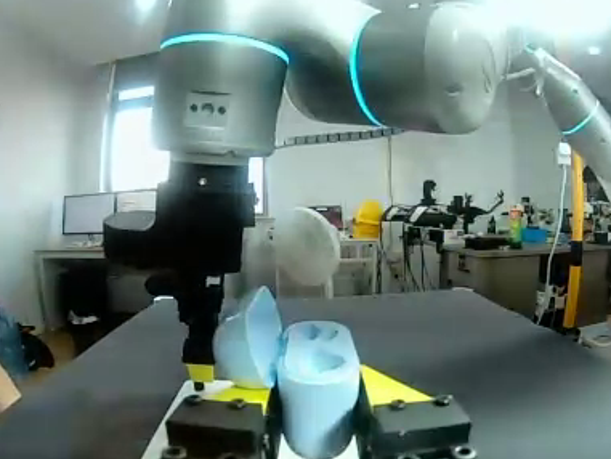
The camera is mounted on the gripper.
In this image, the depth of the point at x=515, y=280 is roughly one hundred thirty-six centimetres.
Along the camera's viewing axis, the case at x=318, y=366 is ten centimetres out.
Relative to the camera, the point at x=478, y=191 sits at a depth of two hundred seventy centimetres.
